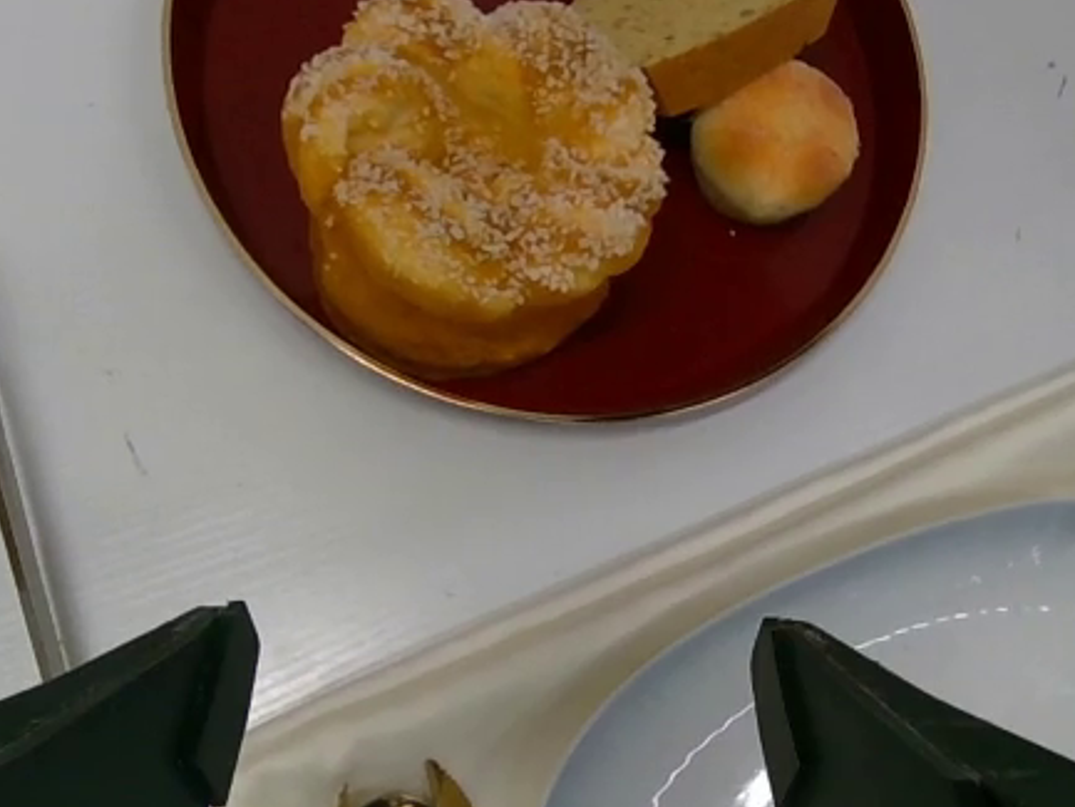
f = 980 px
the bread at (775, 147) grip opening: 7 centimetres
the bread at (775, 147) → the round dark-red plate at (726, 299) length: 6 centimetres
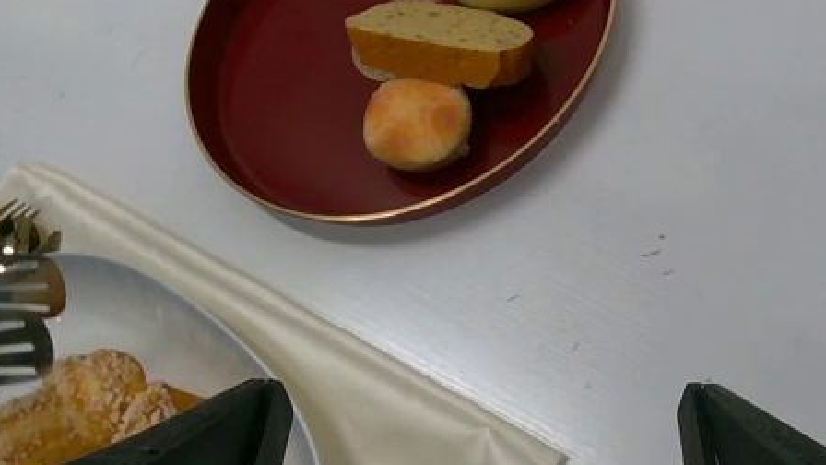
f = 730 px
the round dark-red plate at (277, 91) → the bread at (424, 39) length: 14 centimetres
